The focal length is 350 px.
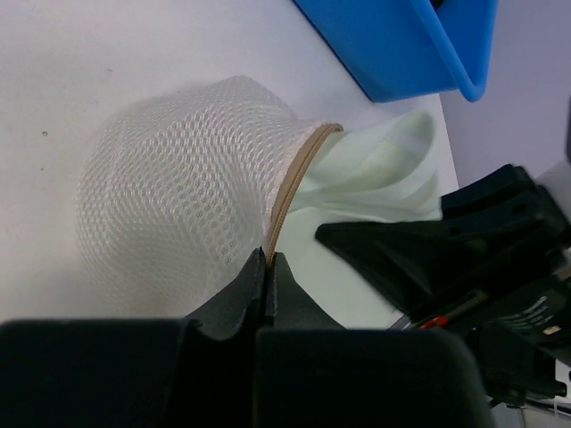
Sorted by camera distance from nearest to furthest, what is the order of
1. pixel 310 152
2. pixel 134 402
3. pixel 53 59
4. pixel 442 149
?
pixel 134 402, pixel 310 152, pixel 53 59, pixel 442 149

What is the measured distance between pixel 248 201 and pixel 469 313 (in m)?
0.14

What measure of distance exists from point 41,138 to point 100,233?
0.07m

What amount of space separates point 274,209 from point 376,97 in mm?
361

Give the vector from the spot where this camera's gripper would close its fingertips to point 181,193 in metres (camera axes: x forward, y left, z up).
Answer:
(0.032, 0.047, 0.029)

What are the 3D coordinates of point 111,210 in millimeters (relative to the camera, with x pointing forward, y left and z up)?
(209, 104, 3)

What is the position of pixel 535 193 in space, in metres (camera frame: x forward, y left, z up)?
(0.190, -0.138, 0.013)

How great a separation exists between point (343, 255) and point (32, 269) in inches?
7.47

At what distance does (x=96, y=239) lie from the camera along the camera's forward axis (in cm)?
21.6

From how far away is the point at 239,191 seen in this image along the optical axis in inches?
6.39

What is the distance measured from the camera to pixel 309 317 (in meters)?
0.08

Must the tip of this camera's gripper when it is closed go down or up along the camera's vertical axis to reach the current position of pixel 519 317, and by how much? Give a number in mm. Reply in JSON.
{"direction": "down", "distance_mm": 42}

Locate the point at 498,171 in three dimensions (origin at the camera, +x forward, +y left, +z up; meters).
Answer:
(0.206, -0.127, 0.027)

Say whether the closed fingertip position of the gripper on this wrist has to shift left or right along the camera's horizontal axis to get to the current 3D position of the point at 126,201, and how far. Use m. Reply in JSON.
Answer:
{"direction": "left", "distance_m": 0.086}

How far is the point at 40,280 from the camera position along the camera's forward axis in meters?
0.21

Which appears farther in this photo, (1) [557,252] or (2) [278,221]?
(1) [557,252]

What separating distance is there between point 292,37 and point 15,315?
348 millimetres

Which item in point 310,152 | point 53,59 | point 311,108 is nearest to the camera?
point 310,152

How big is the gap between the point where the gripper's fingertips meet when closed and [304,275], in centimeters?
20.3

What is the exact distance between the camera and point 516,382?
1.179 feet

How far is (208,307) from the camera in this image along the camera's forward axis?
0.09 meters

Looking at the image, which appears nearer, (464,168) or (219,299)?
(219,299)

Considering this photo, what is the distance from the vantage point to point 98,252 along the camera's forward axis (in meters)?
0.22

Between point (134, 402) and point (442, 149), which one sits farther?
point (442, 149)

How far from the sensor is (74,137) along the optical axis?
0.746 feet

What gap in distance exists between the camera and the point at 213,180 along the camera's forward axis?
17.2cm

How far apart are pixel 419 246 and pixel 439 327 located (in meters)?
0.05
